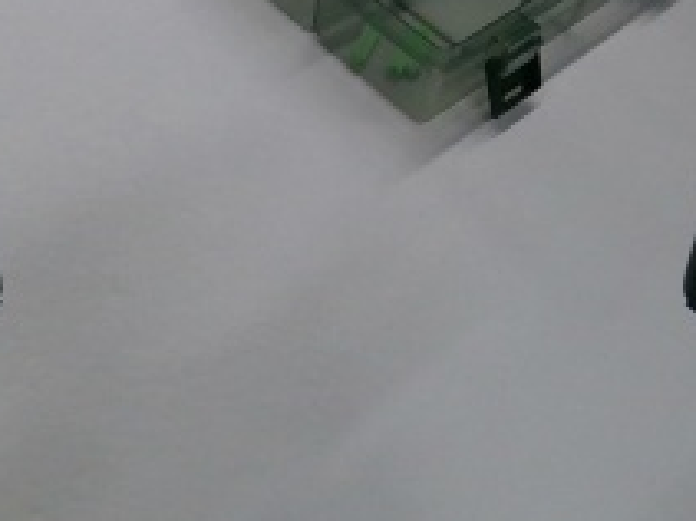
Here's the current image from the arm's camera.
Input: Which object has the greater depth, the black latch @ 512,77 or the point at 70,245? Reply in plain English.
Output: From the camera's viewpoint, the farther of the black latch @ 512,77 and the point at 70,245 is the black latch @ 512,77.
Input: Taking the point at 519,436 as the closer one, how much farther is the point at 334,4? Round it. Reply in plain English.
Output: The distance from the camera to the point at 334,4 exceeds that to the point at 519,436 by 2 inches.
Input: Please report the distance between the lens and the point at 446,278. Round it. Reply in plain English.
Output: Measured from the camera, the point at 446,278 is 10 inches away.
